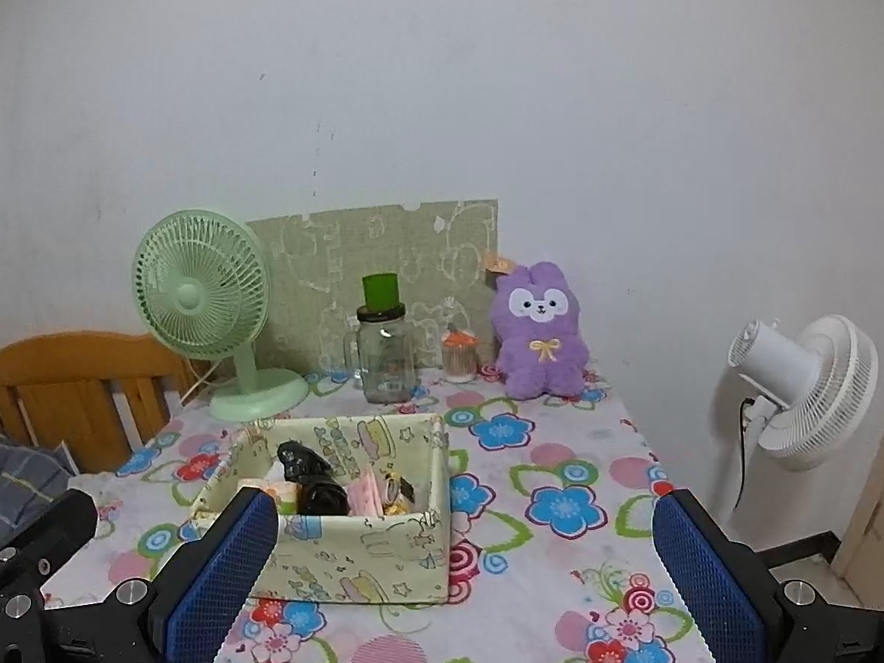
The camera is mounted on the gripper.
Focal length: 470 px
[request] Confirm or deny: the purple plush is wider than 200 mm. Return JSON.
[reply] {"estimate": false}
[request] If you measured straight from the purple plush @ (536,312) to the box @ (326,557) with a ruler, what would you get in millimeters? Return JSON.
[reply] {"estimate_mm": 482}
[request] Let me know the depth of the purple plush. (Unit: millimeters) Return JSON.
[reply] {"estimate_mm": 688}
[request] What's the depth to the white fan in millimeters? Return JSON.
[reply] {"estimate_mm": 610}
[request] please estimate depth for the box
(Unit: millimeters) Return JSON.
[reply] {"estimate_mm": 313}
